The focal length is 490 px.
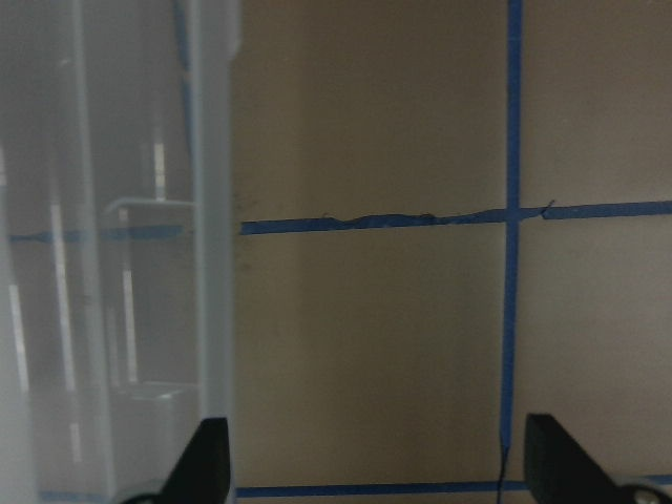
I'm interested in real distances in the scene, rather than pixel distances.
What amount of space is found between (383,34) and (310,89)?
0.065m

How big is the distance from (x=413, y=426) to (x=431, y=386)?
40mm

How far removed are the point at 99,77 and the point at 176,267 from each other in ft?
0.502

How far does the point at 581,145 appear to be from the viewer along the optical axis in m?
0.359

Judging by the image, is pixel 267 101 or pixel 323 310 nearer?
pixel 267 101

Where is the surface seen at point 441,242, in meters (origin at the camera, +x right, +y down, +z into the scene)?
(0.077, -0.005, 0.378)

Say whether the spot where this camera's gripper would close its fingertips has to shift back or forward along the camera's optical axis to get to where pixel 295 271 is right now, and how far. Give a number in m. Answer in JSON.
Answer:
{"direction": "forward", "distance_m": 0.227}

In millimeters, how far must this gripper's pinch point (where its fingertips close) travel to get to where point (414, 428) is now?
275

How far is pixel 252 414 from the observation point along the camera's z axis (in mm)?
414

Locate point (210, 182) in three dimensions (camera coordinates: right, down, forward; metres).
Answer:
(-0.101, -0.051, 0.373)

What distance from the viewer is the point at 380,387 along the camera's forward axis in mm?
406

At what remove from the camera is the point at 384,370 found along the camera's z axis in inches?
15.84

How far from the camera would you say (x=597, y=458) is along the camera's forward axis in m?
0.414

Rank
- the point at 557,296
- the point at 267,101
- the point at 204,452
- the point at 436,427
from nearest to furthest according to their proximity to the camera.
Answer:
the point at 204,452 < the point at 267,101 < the point at 557,296 < the point at 436,427

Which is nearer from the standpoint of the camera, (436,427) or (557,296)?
(557,296)

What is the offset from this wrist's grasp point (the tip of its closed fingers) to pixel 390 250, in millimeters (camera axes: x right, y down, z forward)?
(27, -59, 221)

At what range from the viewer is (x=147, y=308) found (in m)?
0.397

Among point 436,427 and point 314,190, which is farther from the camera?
point 436,427

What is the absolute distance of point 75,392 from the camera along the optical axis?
0.415 metres

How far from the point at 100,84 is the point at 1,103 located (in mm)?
79

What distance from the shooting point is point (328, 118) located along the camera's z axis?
36.1cm

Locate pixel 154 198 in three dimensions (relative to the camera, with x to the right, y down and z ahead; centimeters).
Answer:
(-14.6, -3.9, 37.7)

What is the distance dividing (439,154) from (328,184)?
8.7 cm

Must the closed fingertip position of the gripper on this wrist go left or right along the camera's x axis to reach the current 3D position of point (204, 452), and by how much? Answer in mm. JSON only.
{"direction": "left", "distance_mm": 46}

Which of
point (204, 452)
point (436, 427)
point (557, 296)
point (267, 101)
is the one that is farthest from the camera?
point (436, 427)

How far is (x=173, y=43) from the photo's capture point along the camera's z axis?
1.156 feet
